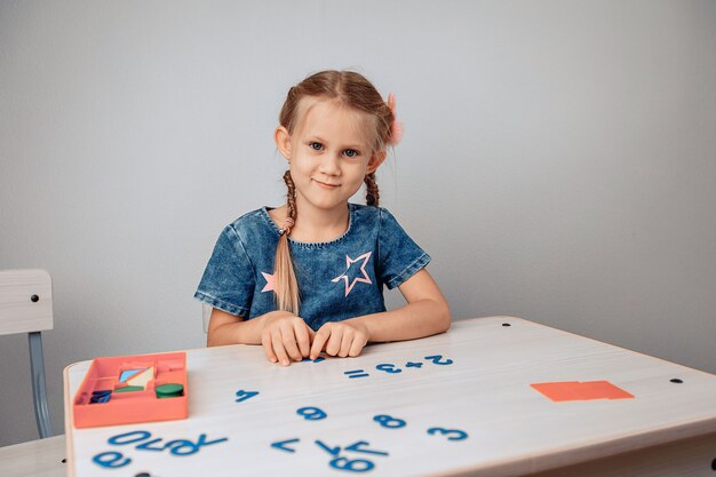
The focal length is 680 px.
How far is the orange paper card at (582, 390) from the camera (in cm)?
77.4
